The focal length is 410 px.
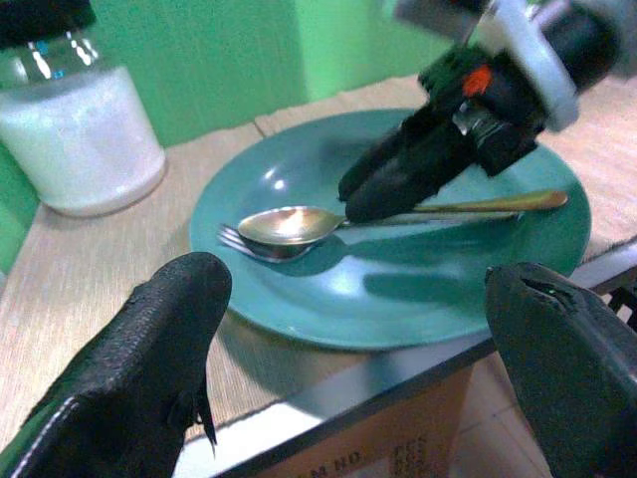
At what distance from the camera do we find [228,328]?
0.721 feet

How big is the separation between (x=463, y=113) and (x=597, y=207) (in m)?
0.139

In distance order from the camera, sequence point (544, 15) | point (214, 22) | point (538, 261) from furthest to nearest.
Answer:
point (214, 22)
point (538, 261)
point (544, 15)

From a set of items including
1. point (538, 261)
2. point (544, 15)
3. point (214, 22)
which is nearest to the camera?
point (544, 15)

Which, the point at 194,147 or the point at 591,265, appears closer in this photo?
the point at 591,265

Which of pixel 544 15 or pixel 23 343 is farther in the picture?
pixel 23 343

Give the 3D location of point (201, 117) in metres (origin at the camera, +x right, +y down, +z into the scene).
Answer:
(-0.124, -0.126, 0.416)

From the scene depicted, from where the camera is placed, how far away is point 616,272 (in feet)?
0.715

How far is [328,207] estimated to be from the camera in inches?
11.31

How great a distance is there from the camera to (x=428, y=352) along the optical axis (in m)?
0.194

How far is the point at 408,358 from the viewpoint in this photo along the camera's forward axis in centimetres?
19.3

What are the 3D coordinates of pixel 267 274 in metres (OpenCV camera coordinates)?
(-0.032, 0.020, 0.236)

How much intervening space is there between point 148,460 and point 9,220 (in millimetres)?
316

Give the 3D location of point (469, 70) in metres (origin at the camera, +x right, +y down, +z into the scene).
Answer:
(0.066, -0.076, 0.181)

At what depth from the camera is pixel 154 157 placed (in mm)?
353

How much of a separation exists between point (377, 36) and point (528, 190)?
0.279m

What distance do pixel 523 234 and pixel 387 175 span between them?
8.8 centimetres

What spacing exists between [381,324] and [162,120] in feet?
1.045

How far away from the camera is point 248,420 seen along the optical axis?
18.5 centimetres

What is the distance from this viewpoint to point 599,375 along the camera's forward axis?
6.1cm

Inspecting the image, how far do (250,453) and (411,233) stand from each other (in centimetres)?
15.5

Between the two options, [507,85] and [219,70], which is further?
[219,70]

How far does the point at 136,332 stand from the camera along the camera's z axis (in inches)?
2.54
